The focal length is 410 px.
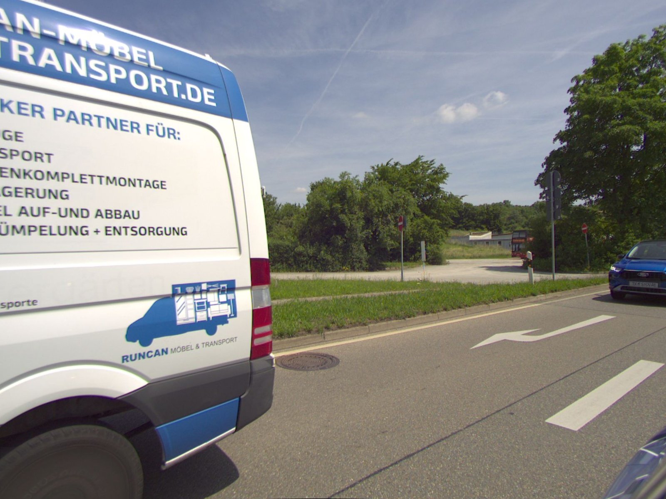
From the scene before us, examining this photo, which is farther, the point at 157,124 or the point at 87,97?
the point at 157,124

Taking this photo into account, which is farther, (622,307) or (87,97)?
(622,307)

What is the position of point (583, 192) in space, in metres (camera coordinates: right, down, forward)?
(17.24, -3.77, 28.92)

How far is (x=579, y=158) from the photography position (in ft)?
83.0

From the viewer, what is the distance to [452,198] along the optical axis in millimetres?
40592

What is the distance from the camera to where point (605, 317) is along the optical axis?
861 cm

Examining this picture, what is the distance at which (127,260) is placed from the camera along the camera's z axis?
6.54 feet

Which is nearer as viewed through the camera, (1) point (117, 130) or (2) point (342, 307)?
(1) point (117, 130)

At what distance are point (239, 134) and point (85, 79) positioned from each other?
0.85 m

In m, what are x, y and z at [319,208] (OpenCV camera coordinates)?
(-0.79, -2.29, 24.07)

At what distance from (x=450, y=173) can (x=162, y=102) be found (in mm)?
38397

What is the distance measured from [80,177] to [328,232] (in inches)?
956

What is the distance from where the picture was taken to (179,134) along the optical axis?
225cm

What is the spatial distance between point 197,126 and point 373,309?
6.02 m

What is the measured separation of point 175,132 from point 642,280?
12.4 m

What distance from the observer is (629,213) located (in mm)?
25988

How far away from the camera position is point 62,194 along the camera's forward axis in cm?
178

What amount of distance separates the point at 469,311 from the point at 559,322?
5.77 ft

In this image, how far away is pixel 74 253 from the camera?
1.84 meters

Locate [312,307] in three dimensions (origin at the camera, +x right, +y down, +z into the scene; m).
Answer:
(-0.38, 1.04, 7.68)

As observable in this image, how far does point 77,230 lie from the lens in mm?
1824

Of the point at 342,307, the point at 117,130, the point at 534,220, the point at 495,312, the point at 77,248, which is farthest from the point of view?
the point at 534,220

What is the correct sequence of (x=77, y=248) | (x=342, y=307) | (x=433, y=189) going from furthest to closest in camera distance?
(x=433, y=189) → (x=342, y=307) → (x=77, y=248)
